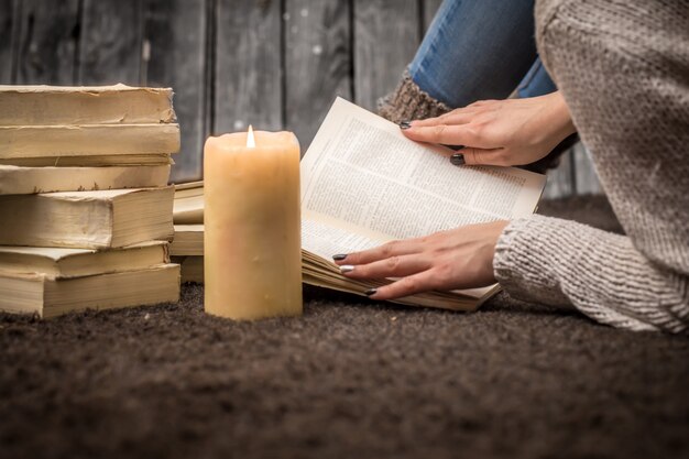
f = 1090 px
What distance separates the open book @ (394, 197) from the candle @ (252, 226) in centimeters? 18.7cm
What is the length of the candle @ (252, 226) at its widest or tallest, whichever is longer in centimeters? 15.7cm
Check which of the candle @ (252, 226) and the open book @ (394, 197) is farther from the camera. the open book
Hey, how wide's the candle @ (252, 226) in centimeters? 7.7cm
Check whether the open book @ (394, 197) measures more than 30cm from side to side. no
